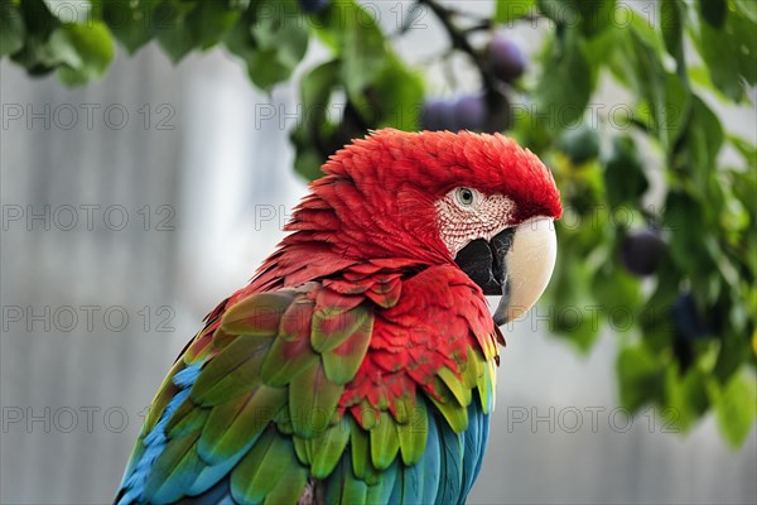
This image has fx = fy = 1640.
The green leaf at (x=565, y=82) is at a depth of 1.28 m.
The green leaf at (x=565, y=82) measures 0.04 m across.
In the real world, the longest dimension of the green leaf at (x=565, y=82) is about 0.08 m.
